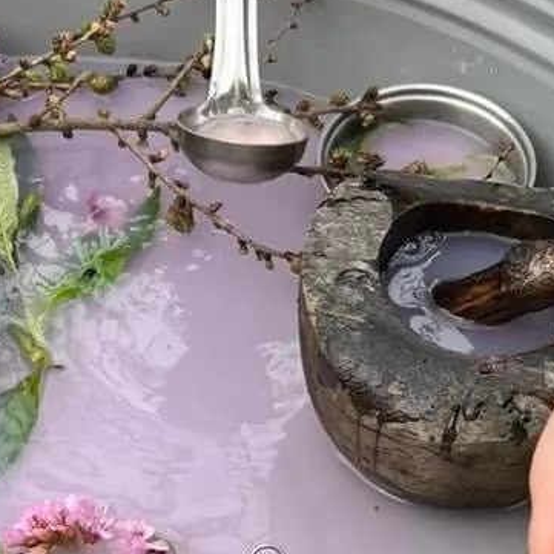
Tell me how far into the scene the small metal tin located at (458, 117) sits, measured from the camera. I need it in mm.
895 mm

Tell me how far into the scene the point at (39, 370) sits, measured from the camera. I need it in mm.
836 mm

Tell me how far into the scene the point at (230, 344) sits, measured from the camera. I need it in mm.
854 mm

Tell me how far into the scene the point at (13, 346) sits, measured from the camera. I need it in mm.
850 mm

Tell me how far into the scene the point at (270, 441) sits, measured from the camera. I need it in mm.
826 mm

